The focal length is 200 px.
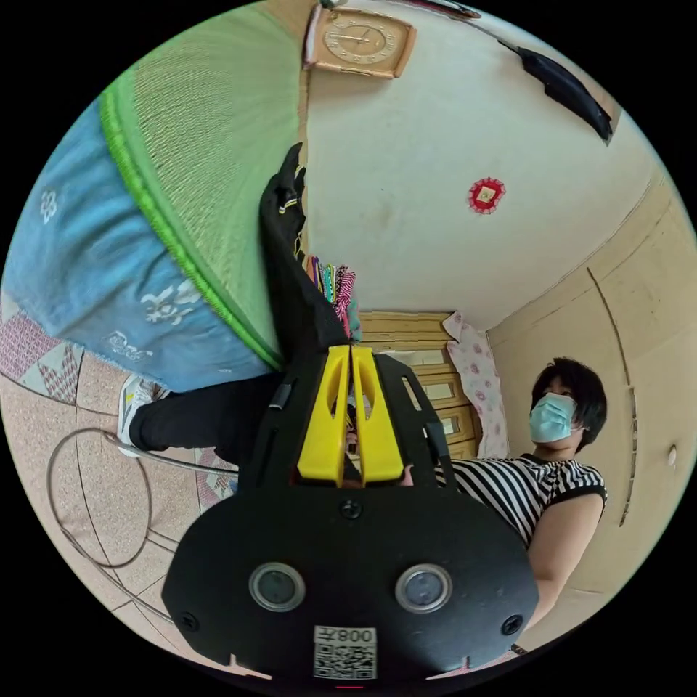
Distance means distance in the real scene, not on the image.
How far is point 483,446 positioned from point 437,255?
1.666m

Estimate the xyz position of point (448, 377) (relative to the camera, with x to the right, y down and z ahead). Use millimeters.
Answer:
(911, 202, 1817)

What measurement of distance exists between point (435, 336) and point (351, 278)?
115.8 centimetres

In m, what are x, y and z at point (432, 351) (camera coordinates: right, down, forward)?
(0.764, -0.045, 1.870)

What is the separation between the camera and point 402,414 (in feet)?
0.261

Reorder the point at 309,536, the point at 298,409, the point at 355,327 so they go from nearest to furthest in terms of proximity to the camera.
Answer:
the point at 309,536
the point at 298,409
the point at 355,327

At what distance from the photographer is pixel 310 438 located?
0.071m

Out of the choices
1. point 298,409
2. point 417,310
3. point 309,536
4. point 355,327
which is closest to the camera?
point 309,536

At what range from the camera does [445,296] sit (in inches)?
69.13

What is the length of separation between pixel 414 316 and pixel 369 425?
1.985 meters

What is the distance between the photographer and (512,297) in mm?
1778

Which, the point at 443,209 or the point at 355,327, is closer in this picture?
the point at 443,209

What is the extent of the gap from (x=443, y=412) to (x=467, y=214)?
1.580m

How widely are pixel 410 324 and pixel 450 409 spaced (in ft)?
2.896

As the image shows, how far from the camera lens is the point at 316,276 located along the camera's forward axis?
1.055 meters

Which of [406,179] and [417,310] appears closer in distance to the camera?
[406,179]

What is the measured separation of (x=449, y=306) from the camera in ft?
6.333

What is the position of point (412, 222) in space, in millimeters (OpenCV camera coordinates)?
(337, -749, 985)

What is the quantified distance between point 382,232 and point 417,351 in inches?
44.34

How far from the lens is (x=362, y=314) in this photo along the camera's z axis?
6.111 ft

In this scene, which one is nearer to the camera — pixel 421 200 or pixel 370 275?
pixel 421 200

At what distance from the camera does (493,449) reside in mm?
1573

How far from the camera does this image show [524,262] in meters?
1.253
